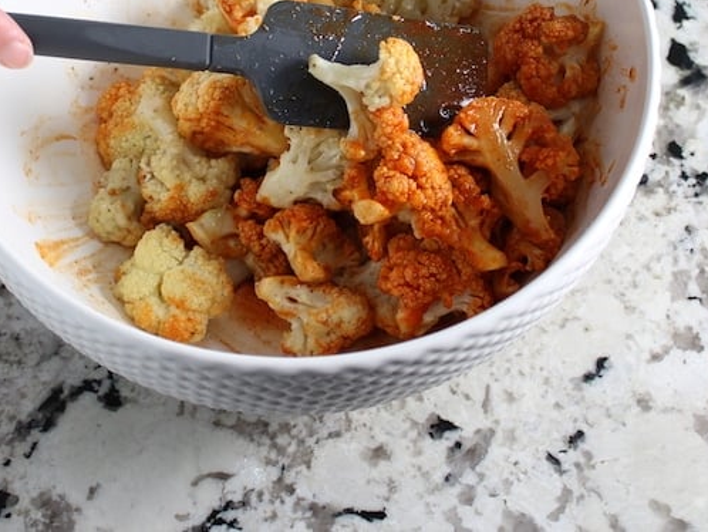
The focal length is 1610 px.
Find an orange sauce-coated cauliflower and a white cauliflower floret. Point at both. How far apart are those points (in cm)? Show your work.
Orange sauce-coated cauliflower: at (427, 286), depth ≈ 56.3 cm
White cauliflower floret: at (161, 151), depth ≈ 61.2 cm
Offset in the image plane ≈ 10.7 cm
Depth offset = 61.2 − 56.3 = 4.9 cm
Straight-line distance = √(offset in the image plane² + depth offset²) = √(10.7² + 4.9²) = 11.8 cm
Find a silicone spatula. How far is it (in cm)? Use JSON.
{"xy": [269, 56], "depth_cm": 59.3}
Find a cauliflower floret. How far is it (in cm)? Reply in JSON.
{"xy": [516, 160], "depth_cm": 57.6}
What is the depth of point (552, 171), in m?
0.58
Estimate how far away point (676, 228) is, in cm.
64.7
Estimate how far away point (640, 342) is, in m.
0.62
